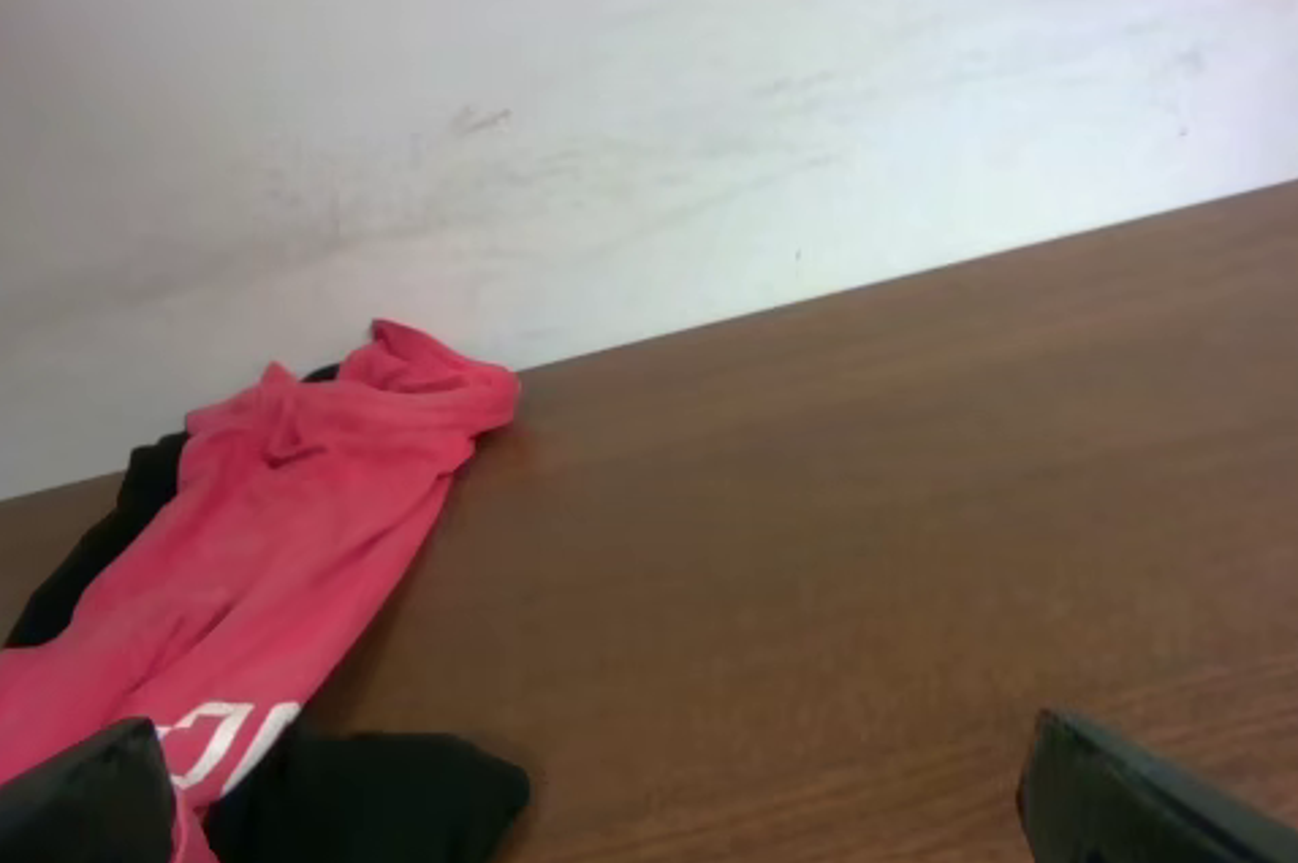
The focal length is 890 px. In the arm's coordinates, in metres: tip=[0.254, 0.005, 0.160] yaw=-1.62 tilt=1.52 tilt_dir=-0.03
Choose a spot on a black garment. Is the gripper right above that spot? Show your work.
Black garment: pixel (357, 831)
Spot straight below the gripper: below the image
Error right in the image ≈ -0.120 m
Error up in the image ≈ 0.124 m
Image right, in the arm's axes = (cos(yaw), sin(yaw)) = (cos(-1.62), sin(-1.62)) = (-0.049, -0.999)
Image up, in the arm's axes = (-sin(yaw), cos(yaw)) = (0.999, -0.049)
Move = error right · image right + error up · image up = -0.120 · (-0.049, -0.999) + 0.124 · (0.999, -0.049) = (0.130, 0.114) m
Target = tip + move = (0.254, 0.005) + (0.130, 0.114) = (0.384, 0.119) m
Distance to move = √(0.130² + 0.114²) = 0.173 m
Lined up (within 0.02 m)? 0.173 ≥ 0.02, so no
